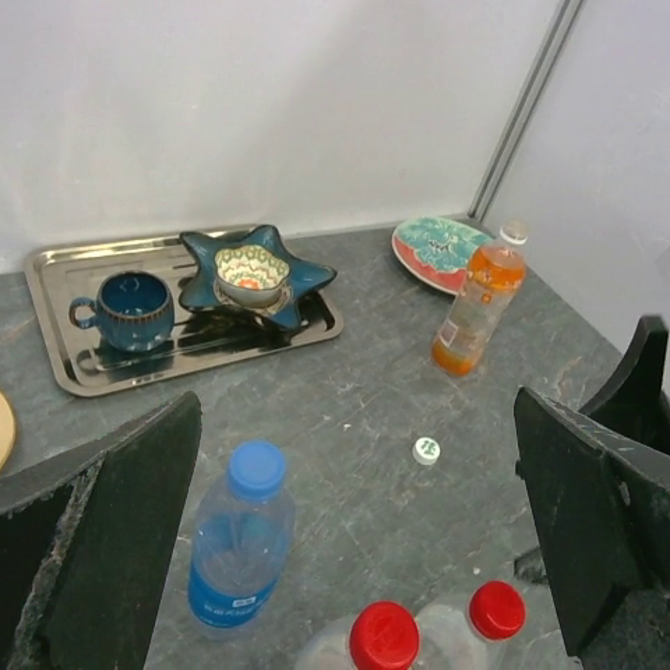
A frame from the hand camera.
Q1. If this photo were flipped top-to-bottom, on which side of centre would the orange bottle seen at <497, 268> be: left or right?
A1. right

Q2. If the centre marker had to be moved to sit on the dark blue cup seen at <130, 307>, should the marker go right or left?
A2. left

Q3. If a slot were just wide enough for the blue cap seen at <258, 466> to pass through, could the orange bottle seen at <497, 268> pass through it too?
A3. no

Q4. When grasped by the same hand, would the dark blue cup seen at <130, 307> stick out less far from the fingers than the blue cap seen at <258, 466>?
A4. no

Q5. In a coordinate system for this image where y increases upward, would the red cap seen at <385, 628> get a higher y value than the dark blue cup seen at <130, 307>?
A5. no

Q6. To drag the white cap seen at <426, 450> away from the blue cap seen at <258, 466>, should I pull it leftward in the picture?
A6. no

